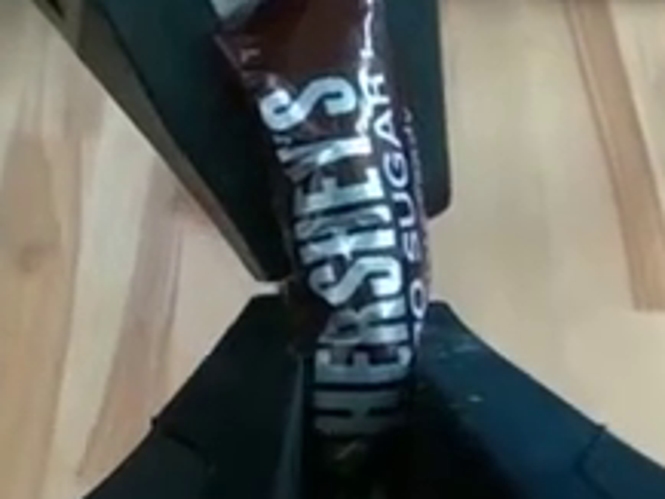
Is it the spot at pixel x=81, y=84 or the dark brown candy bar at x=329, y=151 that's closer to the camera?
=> dark brown candy bar at x=329, y=151
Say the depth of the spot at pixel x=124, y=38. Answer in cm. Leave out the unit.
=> 9.6
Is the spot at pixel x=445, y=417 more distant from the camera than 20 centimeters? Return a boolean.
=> false
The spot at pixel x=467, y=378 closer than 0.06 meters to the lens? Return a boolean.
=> false
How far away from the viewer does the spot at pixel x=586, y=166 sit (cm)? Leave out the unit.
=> 48.0
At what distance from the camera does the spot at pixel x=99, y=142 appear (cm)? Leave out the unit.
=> 47.0
